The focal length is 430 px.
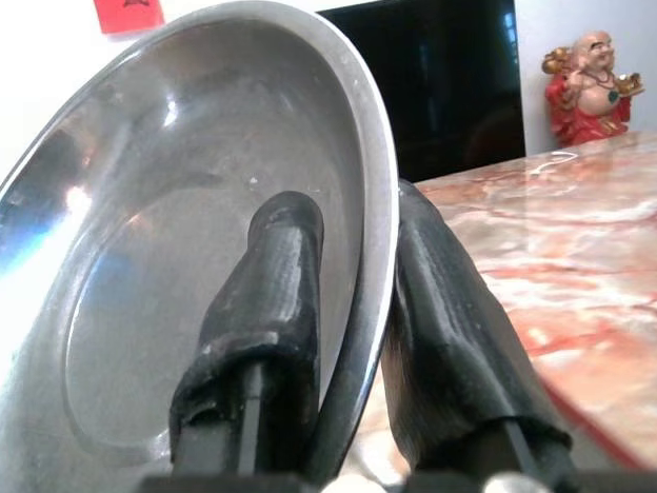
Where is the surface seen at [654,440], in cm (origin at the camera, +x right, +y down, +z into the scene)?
(17.4, 10.3, 22.5)

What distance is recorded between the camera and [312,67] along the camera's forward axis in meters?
0.113

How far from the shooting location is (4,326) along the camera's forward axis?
0.170m

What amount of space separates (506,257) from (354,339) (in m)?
0.482

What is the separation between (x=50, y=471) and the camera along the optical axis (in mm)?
135

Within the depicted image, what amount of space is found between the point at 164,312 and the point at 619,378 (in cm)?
28.9

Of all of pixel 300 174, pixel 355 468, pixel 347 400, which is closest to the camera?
pixel 347 400

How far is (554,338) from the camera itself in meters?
0.332

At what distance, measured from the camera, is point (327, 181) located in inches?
4.47

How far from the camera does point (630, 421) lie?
0.784 ft

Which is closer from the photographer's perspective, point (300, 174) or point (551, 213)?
point (300, 174)

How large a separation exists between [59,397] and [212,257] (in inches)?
3.12

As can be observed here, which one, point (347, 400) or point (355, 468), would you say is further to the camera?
point (355, 468)

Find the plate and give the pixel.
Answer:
(137, 269)

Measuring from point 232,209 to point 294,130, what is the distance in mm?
34

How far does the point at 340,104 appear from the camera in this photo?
0.099 m

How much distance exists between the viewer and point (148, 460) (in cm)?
12.0

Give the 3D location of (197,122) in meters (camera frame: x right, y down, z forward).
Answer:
(-0.052, -0.049, 0.167)
